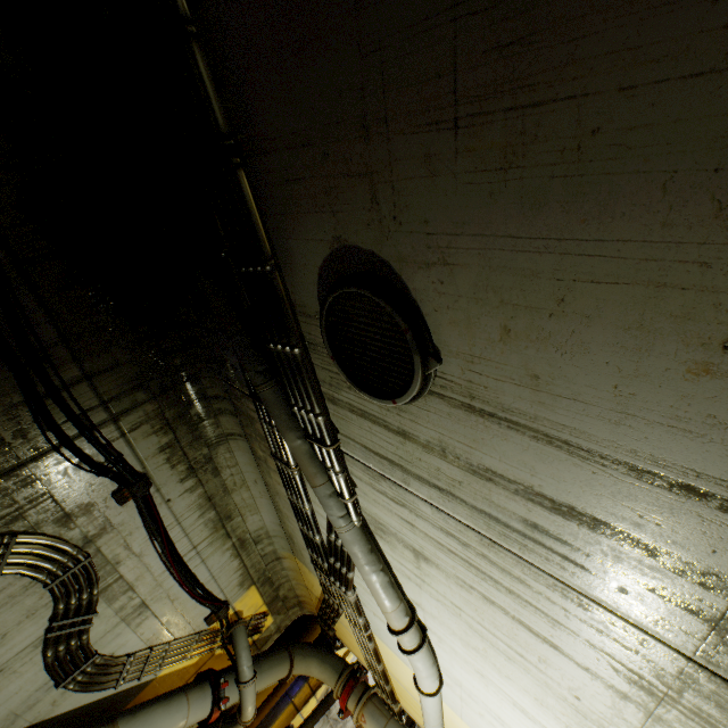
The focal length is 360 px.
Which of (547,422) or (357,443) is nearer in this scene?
(547,422)

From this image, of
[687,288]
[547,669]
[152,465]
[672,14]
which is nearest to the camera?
[672,14]

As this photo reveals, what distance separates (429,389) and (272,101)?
1698 mm

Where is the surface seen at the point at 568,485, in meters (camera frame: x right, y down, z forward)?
(0.95, 0.56, 1.70)

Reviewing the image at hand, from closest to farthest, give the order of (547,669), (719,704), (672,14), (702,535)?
(672,14) → (702,535) → (719,704) → (547,669)

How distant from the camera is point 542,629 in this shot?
2.38 meters

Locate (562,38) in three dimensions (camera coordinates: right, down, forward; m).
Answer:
(0.55, -0.90, 1.01)

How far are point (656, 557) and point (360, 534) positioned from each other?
2.35 m

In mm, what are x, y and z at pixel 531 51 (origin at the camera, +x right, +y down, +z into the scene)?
(491, -913, 1064)

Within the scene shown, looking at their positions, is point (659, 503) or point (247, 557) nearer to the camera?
point (659, 503)

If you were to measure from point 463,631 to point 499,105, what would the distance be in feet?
12.5

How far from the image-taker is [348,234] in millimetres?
1909

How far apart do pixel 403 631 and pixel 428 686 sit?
2.78 feet

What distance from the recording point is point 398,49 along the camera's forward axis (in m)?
1.31

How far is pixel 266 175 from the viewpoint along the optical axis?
214 centimetres

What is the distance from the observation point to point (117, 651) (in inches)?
193

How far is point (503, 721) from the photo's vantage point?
139 inches

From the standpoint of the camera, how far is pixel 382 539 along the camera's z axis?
136 inches

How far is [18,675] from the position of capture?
13.4 feet

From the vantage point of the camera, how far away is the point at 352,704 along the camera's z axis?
21.4 feet

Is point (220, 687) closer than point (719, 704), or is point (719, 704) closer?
point (719, 704)

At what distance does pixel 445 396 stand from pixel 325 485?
174cm

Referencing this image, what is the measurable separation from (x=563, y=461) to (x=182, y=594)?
601 centimetres
